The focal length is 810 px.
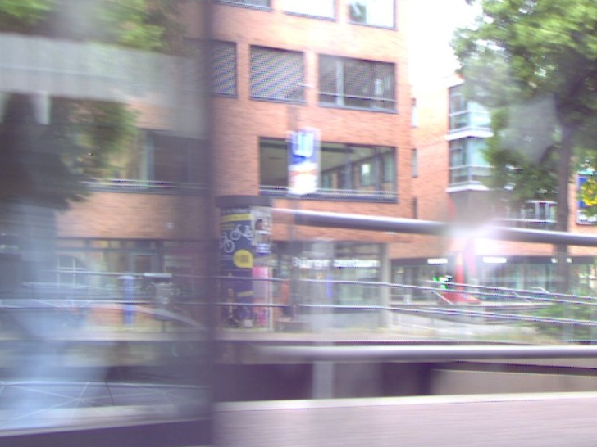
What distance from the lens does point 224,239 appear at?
97.8 inches

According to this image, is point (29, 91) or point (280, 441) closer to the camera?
point (29, 91)

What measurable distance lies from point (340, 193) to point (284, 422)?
90.2 ft

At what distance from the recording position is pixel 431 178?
2095 inches

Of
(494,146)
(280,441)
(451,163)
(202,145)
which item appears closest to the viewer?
(202,145)

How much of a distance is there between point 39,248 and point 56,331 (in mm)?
293

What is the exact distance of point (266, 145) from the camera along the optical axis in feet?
107

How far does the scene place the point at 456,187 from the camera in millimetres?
50962

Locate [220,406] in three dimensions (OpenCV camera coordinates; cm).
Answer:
(-24, 54, 245)

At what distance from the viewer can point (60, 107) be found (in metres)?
2.45

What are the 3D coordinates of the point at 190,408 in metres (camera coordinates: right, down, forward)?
(-0.33, 0.54, 2.41)

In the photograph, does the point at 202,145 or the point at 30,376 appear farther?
the point at 30,376

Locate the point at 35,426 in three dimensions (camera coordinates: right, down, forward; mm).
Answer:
(-925, 691, 2816)

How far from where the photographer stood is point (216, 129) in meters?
2.51

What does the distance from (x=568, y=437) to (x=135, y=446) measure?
7.53 feet

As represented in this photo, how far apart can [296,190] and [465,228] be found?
32.6 metres

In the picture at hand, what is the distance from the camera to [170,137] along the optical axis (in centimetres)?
247

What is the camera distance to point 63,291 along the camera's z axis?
115 inches

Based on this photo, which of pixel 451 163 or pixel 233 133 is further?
pixel 451 163

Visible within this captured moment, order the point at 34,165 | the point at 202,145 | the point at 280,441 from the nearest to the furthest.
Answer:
the point at 202,145 → the point at 34,165 → the point at 280,441

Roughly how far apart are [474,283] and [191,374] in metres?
51.9

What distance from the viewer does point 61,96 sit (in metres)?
2.33

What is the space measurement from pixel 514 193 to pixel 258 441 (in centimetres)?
2178
